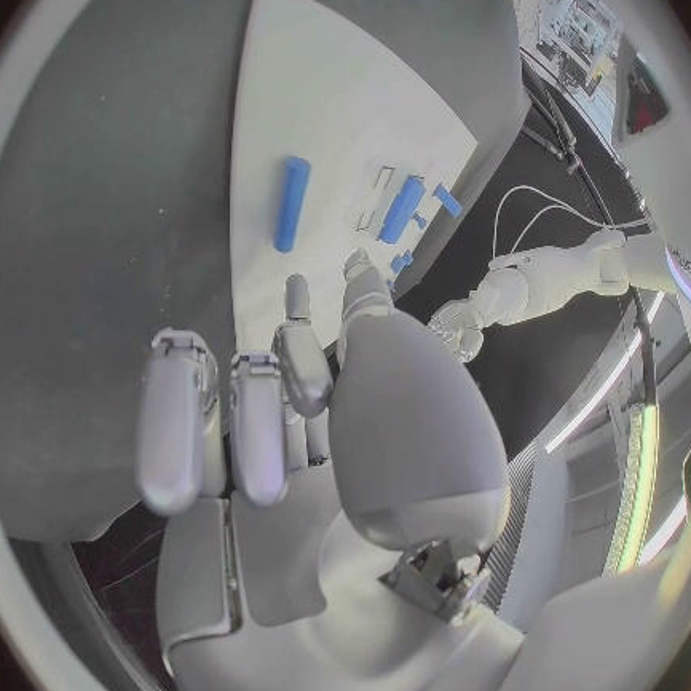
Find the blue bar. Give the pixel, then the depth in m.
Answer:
(292,203), 0.110 m

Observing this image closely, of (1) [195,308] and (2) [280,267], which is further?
(2) [280,267]

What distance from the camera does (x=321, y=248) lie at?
0.189m

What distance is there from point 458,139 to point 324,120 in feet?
0.765

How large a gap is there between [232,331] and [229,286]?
47mm

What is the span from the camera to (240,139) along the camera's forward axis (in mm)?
74

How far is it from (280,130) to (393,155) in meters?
0.117

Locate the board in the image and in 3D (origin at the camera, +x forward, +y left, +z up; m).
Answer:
(286, 114), at (0.080, 0.029, 0.092)

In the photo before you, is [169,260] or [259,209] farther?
[259,209]

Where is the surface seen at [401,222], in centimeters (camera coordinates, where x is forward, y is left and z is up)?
(19.9, -5.7, 9.9)

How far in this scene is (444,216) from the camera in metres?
0.446

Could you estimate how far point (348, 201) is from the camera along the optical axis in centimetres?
16.7

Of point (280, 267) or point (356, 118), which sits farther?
point (280, 267)

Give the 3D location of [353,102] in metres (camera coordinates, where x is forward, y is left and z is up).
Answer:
(0.098, -0.005, 0.118)

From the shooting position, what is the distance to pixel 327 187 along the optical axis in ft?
0.458

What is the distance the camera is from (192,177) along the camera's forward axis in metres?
0.073

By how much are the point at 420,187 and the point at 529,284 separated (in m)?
0.328

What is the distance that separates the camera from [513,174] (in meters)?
0.491

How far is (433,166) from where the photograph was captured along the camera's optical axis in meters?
0.218
